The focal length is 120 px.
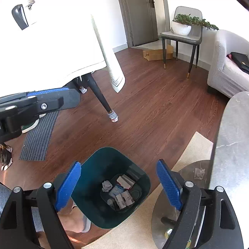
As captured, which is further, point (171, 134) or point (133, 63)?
point (133, 63)

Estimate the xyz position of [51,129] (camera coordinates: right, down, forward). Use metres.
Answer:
(-0.623, 0.039, 0.873)

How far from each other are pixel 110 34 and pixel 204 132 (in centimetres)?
193.7

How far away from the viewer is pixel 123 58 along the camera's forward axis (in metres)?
1.541

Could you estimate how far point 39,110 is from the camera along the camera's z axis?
6.4 centimetres

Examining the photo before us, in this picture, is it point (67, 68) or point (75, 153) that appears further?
point (75, 153)

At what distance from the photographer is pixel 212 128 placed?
0.668 m

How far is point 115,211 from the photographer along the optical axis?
0.456 metres

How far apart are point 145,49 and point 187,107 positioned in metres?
1.473

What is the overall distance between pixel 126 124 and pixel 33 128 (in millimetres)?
930

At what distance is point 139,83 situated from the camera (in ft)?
3.510

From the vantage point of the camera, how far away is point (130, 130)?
0.760m

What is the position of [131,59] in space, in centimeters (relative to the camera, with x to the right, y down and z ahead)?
(10.2, -90.8, 147.5)

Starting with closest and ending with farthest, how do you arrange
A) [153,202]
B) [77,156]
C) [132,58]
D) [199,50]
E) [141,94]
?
1. [153,202]
2. [77,156]
3. [141,94]
4. [199,50]
5. [132,58]

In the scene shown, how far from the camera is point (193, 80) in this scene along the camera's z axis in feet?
3.347

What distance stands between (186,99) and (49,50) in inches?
37.73

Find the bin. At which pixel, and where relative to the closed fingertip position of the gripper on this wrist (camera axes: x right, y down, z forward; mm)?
(110, 193), offset (-58, 304, 385)

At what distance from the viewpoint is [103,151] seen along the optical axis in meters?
0.394
